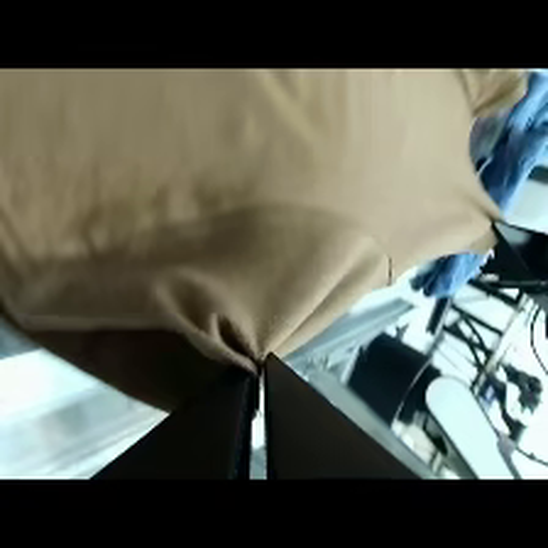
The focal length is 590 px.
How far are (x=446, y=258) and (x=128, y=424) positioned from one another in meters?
0.654

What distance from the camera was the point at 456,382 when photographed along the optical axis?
2.235ft

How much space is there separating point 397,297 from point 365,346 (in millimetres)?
153

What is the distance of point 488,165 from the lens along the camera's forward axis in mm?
824

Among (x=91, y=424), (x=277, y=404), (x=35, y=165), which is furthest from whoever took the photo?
(x=91, y=424)

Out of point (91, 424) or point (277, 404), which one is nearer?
point (277, 404)

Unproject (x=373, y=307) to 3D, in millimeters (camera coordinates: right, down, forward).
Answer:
(152, 30, 761)

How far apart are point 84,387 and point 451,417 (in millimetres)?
484

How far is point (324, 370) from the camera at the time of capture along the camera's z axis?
23.85 inches

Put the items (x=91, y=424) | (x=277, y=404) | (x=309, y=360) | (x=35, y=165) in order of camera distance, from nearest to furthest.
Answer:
(x=277, y=404)
(x=35, y=165)
(x=91, y=424)
(x=309, y=360)

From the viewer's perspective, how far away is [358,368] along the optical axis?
72.3 centimetres

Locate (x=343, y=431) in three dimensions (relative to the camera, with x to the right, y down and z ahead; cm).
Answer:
(1.9, 3.2, 12.7)

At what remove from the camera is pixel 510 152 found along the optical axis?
0.813 metres

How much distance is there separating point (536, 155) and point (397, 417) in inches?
16.12

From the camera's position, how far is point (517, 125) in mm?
820

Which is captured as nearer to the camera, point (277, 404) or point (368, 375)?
point (277, 404)

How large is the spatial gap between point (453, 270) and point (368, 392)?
29.0 cm

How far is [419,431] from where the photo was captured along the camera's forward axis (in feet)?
2.332

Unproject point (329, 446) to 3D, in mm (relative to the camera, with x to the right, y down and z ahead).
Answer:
(15, 34, 121)

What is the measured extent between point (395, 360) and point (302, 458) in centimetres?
61.6

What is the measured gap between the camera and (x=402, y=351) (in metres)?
0.728

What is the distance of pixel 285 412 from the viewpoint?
0.450 feet
